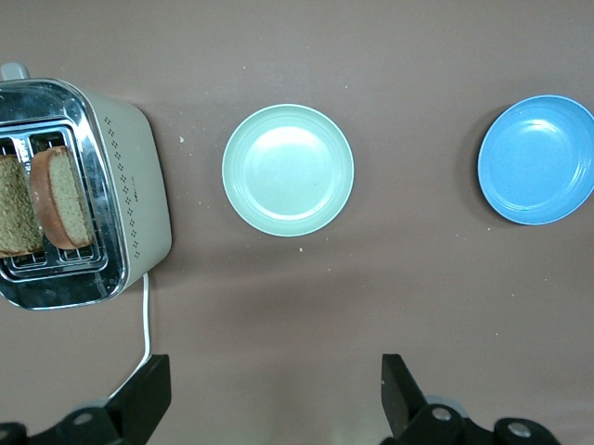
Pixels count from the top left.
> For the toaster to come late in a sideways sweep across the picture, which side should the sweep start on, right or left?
Right
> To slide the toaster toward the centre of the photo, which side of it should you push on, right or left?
Left
